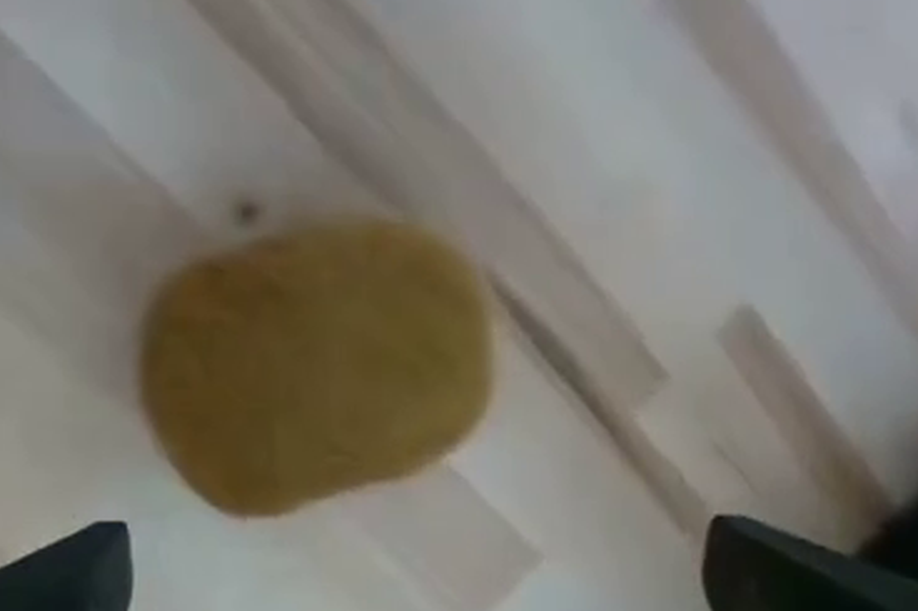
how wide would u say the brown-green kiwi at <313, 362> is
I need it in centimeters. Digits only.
7

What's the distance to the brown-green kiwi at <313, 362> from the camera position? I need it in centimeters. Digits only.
15

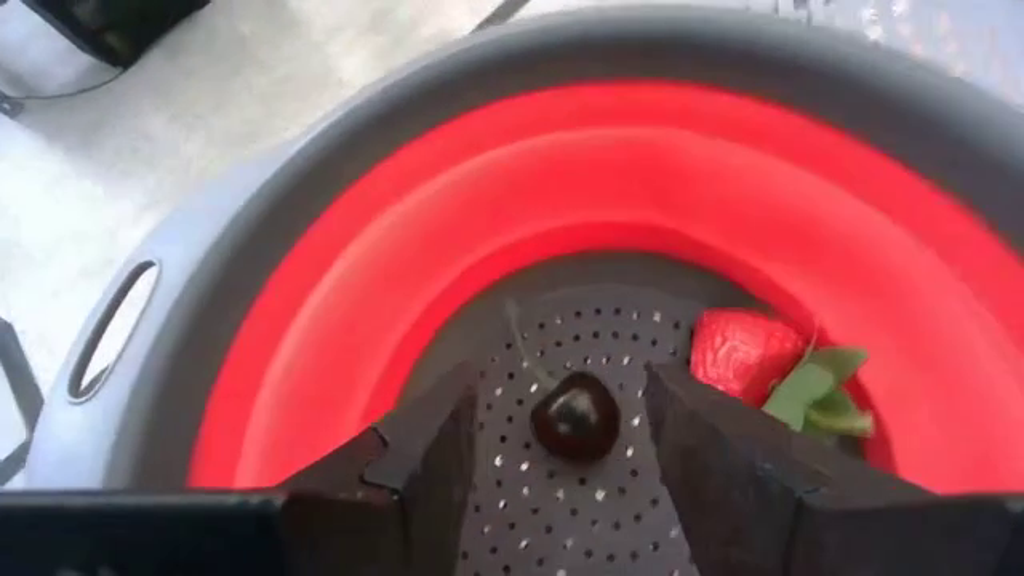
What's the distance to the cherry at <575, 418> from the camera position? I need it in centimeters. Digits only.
15

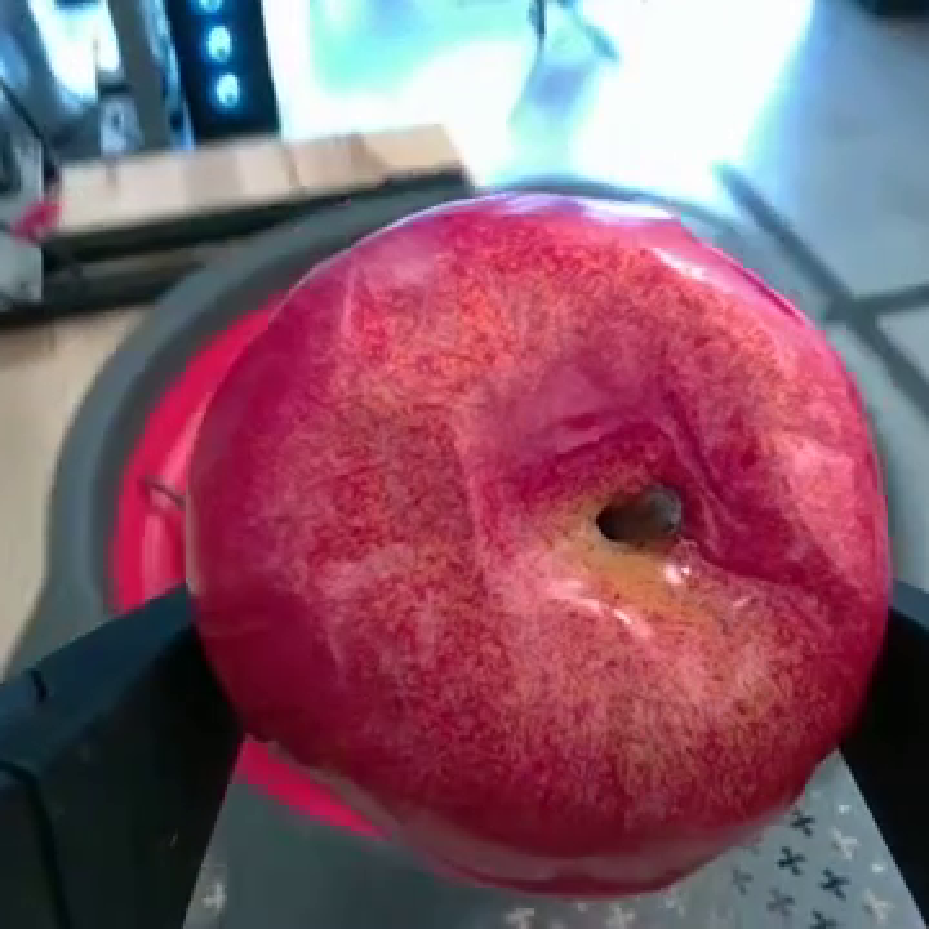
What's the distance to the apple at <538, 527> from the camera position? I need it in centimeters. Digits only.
8

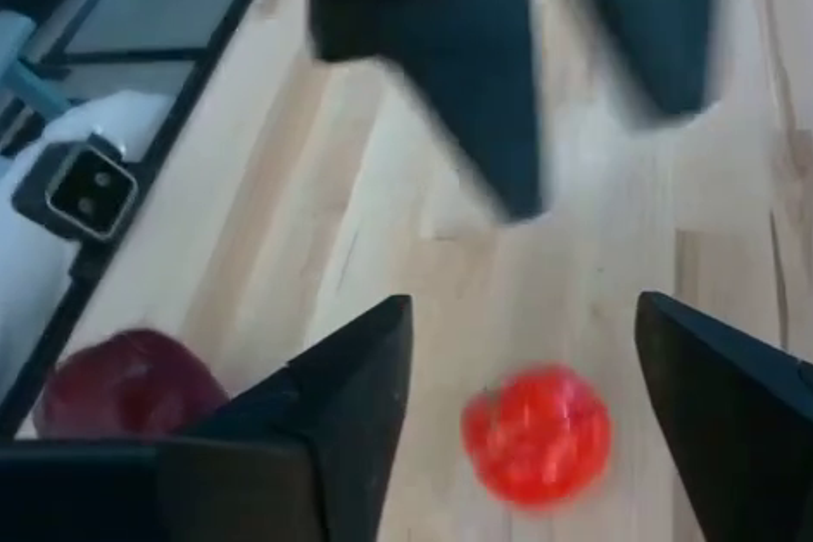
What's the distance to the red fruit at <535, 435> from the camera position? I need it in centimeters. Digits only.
19

